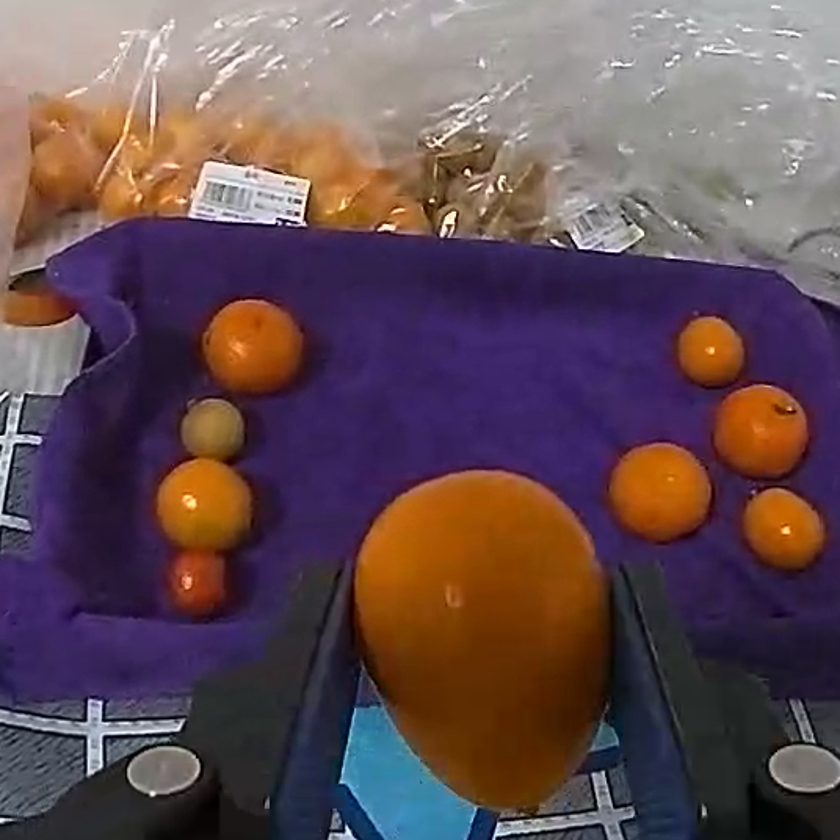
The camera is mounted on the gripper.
Suppose the picture is reflected across a vertical line. Would the mandarin at (254, 343) then sit to the left or right of the large orange fruit at (481, 627)?
right
If a caption for this image read 'the mandarin at (254, 343) is on the left, the large orange fruit at (481, 627) is on the right', would the caption contain an error?
no
Would a stick that only spans the distance from the camera to the mandarin at (254, 343) be long enough to touch the large orange fruit at (481, 627) from the camera?
yes
With equal real widths, which would appear narrower in the image: the large orange fruit at (481, 627) or the mandarin at (254, 343)?
the mandarin
Using the usual image convention with the origin at the top-left corner, which has a greater row index: the large orange fruit at (481, 627) or the mandarin at (254, 343)?
the large orange fruit
